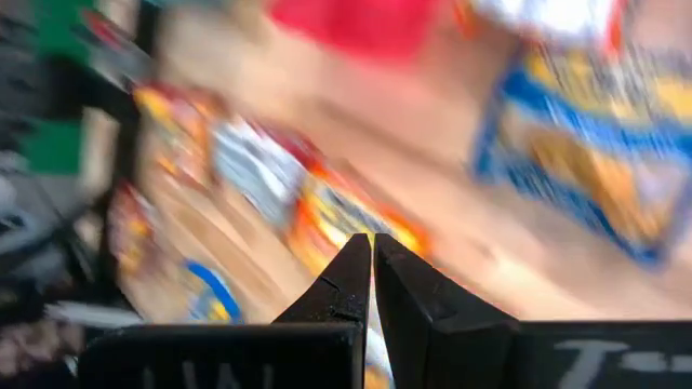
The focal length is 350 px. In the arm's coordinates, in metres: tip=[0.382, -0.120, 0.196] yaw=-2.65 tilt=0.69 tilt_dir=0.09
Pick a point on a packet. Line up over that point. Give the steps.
Packet: pixel (265, 157)
Going straight down, the gripper lands at: (516, 197)
Gap right in the image ~ -0.218 m
Gap up in the image ~ 0.028 m
Image right, in the arm's axes = (cos(yaw), sin(yaw)) = (cos(-2.65), sin(-2.65)) = (-0.882, -0.472)
Image up, in the arm's axes = (-sin(yaw), cos(yaw)) = (0.472, -0.882)
Move = gap right * image right + gap up * image up = -0.218 * (-0.882, -0.472) + 0.028 * (0.472, -0.882) = (0.205, 0.078) m
New position = tip + move = (0.382, -0.120) + (0.205, 0.078) = (0.587, -0.042) m
Distance to move = sqrt(0.205**2 + 0.078**2) = 0.219 m
Already lined up (within 0.02 m)? 0.219 >= 0.02, so no
